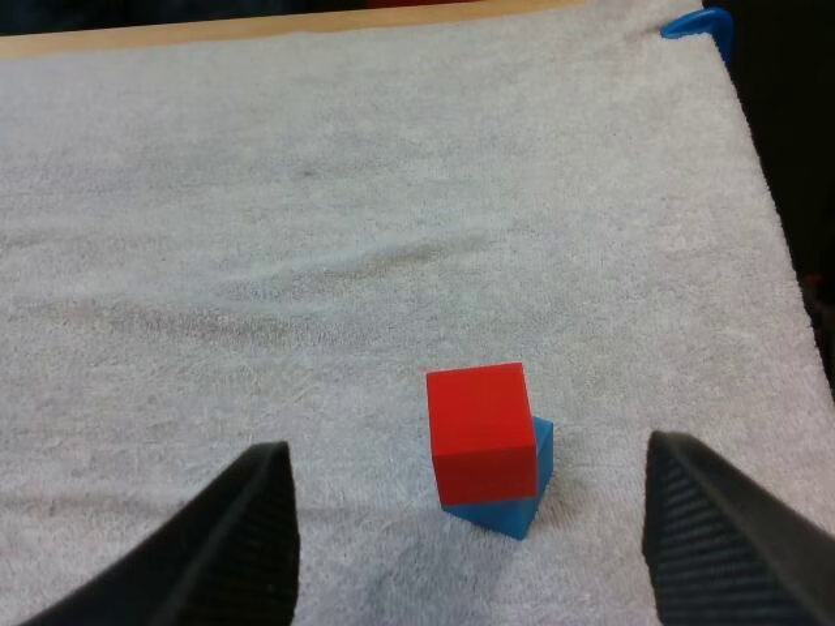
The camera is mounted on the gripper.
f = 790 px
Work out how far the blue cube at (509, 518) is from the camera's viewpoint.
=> Around 33.4 cm
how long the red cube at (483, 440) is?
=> Around 5.3 cm
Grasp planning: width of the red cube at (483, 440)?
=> Around 3.8 cm
